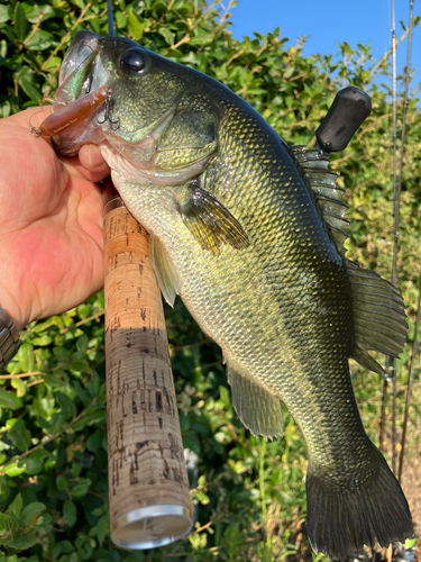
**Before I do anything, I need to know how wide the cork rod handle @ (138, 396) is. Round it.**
Approximately 3cm.

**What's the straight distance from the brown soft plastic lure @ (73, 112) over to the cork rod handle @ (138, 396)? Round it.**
Approximately 17cm.

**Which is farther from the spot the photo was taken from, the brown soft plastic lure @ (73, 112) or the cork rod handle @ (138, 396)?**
The brown soft plastic lure.

